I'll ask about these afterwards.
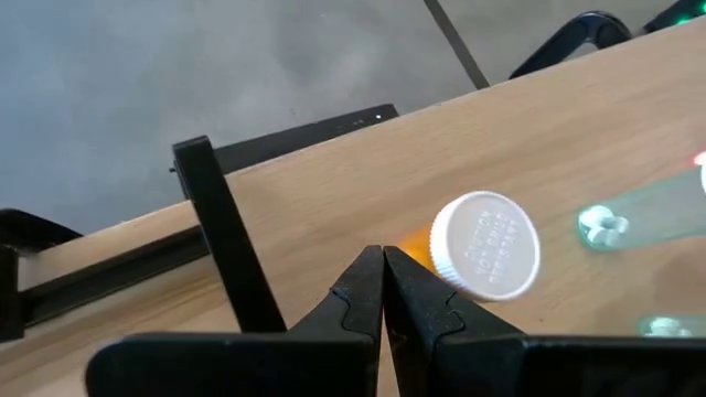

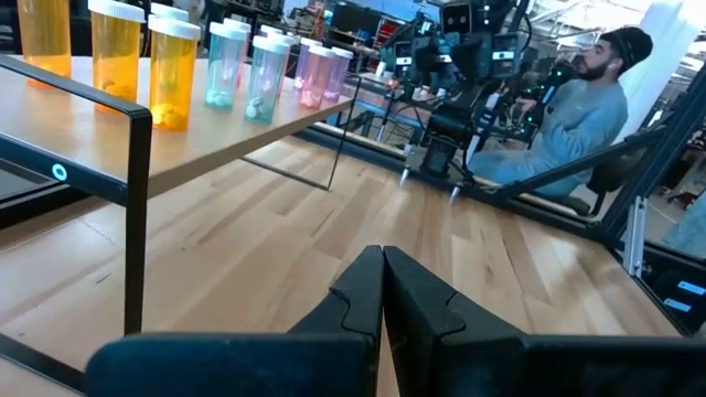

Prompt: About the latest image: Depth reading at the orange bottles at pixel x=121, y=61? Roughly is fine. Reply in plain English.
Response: 21 centimetres from the camera.

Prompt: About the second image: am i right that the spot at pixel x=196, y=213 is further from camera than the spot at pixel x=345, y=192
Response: no

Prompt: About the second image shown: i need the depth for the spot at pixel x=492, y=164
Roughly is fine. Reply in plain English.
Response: Looks like 73 centimetres.

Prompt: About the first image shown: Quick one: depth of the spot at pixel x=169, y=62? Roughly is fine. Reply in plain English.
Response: About 120 centimetres.

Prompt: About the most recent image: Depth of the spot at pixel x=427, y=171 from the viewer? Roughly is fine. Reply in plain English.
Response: About 74 centimetres from the camera.

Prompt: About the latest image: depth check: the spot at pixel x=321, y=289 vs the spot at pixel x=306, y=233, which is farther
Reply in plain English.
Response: Probably the spot at pixel x=306, y=233.

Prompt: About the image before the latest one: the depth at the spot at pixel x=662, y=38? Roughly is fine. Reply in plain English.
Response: 23 centimetres.

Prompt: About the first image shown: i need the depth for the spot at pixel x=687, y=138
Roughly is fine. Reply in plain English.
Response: Around 20 centimetres.

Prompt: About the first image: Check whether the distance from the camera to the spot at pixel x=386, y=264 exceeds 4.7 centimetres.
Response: yes

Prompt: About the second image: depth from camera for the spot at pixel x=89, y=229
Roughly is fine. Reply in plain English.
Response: Approximately 34 centimetres.

